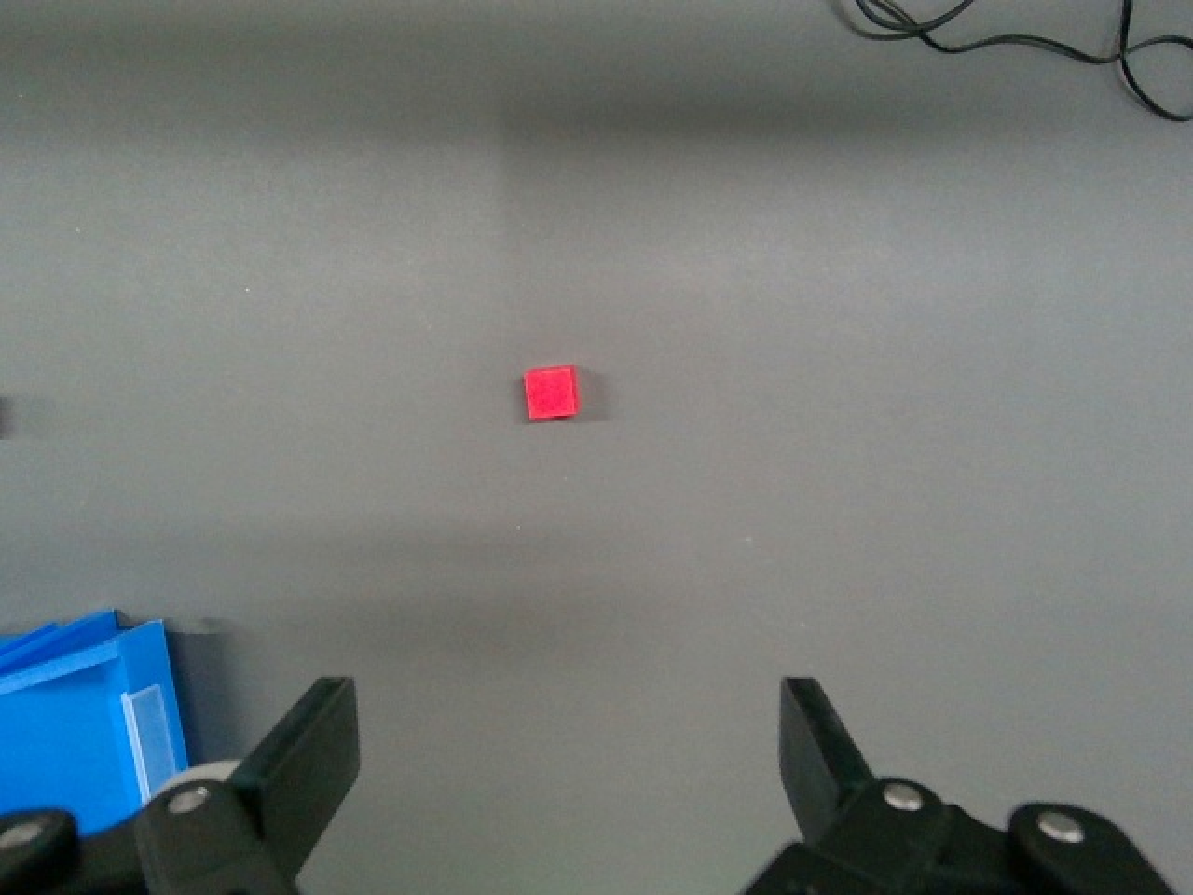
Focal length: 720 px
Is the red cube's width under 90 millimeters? Yes.
